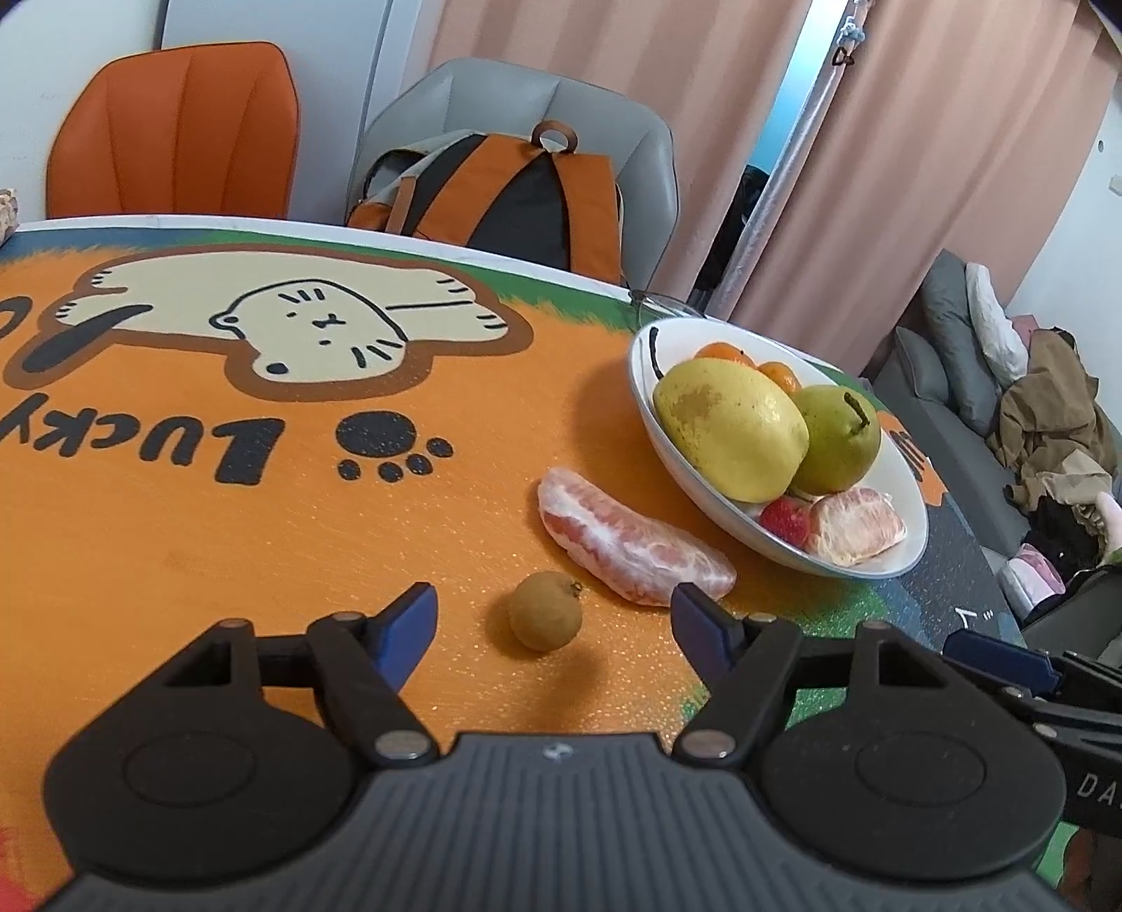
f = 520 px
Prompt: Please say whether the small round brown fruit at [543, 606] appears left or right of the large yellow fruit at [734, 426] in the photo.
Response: left

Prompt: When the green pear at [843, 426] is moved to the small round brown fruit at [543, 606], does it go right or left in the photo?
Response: left

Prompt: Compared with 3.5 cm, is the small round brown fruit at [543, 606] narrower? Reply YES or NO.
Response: YES

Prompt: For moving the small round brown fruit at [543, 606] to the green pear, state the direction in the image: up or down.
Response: up

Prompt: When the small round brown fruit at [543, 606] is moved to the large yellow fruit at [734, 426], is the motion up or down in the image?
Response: up

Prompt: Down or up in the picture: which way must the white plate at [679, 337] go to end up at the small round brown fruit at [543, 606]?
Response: down

